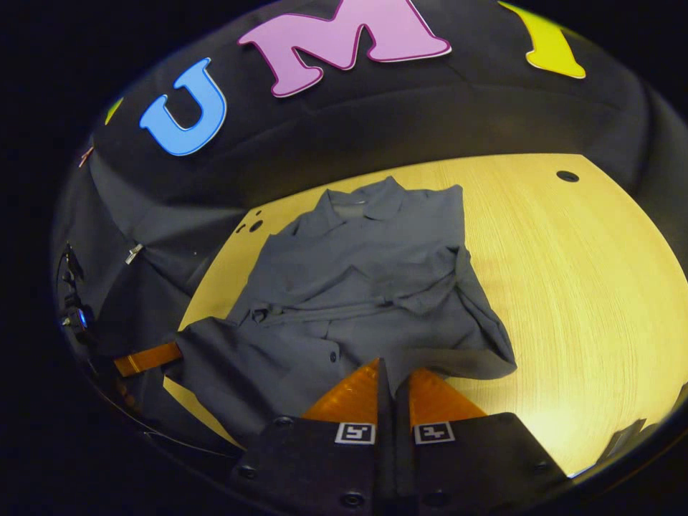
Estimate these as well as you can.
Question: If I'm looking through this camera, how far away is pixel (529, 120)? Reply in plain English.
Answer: Pixel (529, 120) is at a depth of 30.1 cm.

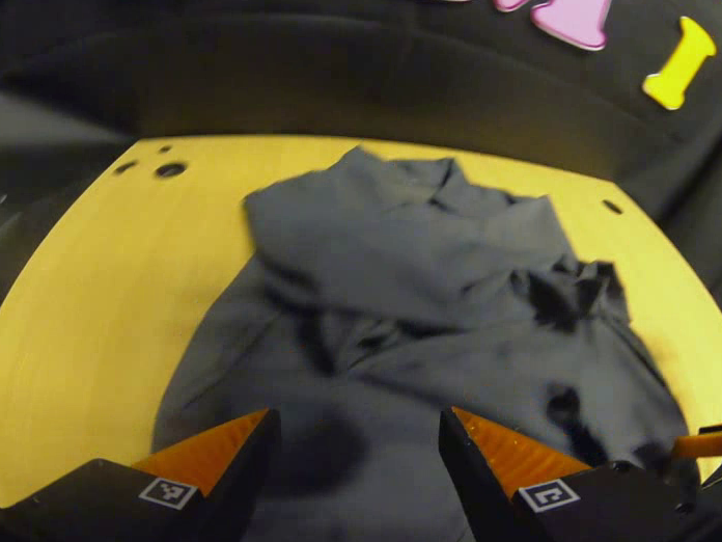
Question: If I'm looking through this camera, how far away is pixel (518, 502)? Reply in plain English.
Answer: Pixel (518, 502) is at a depth of 6.1 cm.

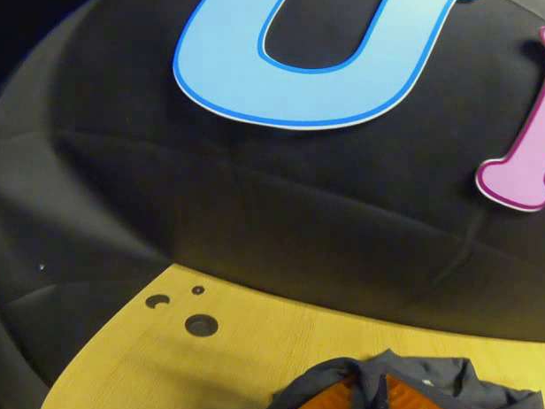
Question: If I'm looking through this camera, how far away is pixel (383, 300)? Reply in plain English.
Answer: Pixel (383, 300) is at a depth of 41.2 cm.

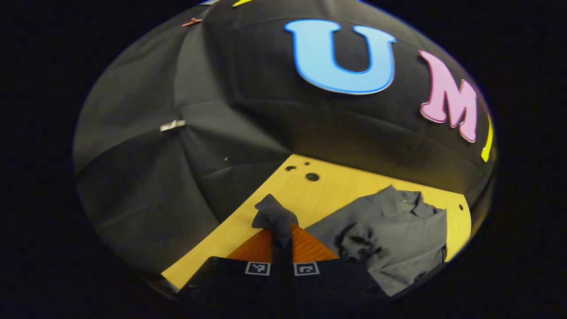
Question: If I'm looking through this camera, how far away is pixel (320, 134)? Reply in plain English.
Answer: Pixel (320, 134) is at a depth of 49.8 cm.

